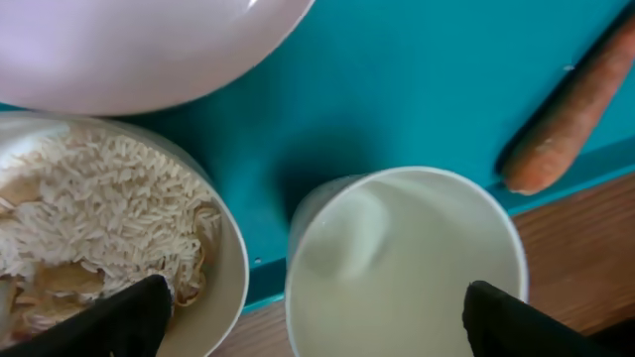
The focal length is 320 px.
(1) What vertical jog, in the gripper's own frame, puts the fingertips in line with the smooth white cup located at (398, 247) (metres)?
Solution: down 0.035 m
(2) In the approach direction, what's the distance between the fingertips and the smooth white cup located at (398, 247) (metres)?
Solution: 0.067 m
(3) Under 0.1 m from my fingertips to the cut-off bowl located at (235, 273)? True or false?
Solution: true
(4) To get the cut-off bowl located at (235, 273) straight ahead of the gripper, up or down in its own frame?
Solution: down
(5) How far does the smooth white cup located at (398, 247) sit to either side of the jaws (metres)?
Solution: right 0.043 m
